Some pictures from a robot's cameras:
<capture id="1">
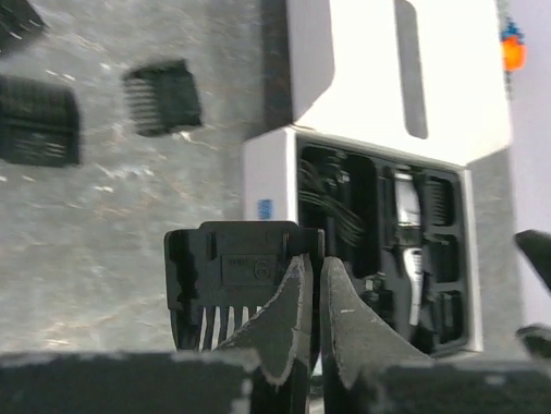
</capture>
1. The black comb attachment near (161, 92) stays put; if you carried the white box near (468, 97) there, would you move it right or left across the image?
left
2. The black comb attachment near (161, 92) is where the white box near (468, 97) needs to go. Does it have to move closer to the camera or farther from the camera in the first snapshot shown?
closer
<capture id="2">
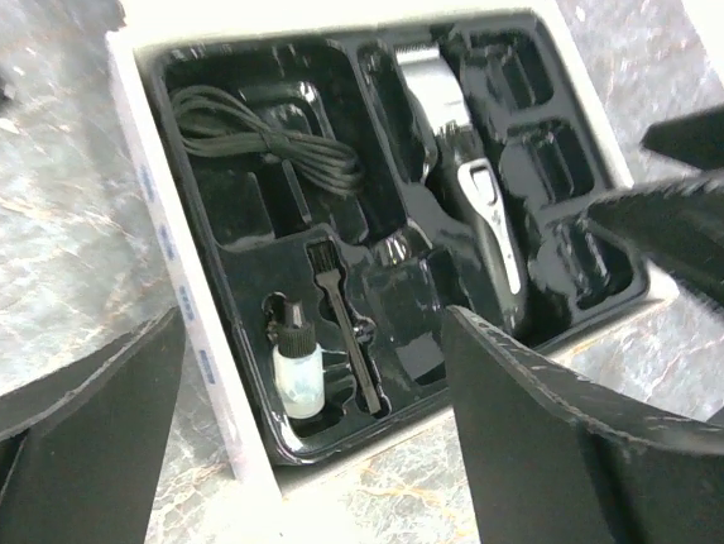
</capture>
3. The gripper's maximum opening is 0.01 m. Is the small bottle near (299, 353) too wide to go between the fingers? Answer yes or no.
yes
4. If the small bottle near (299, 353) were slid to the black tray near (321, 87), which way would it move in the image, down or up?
up
